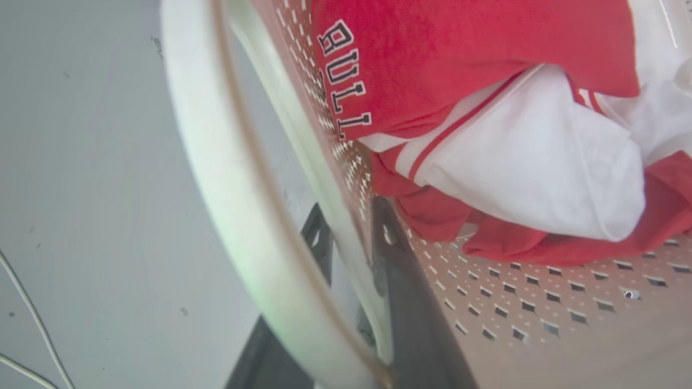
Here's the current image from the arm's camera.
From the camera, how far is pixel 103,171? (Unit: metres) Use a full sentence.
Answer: The camera is separated from pixel 103,171 by 0.476 m.
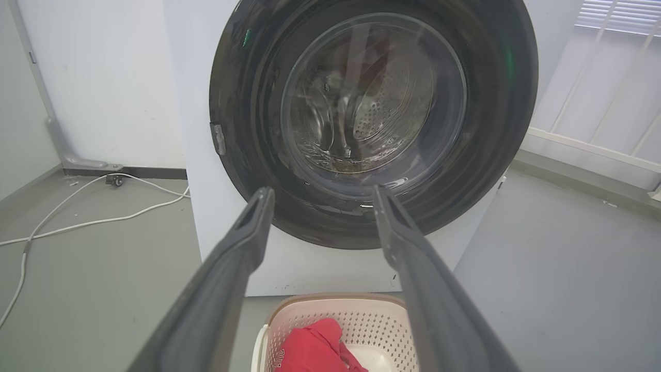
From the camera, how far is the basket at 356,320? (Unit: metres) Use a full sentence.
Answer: The camera is separated from the basket at 356,320 by 0.535 m.
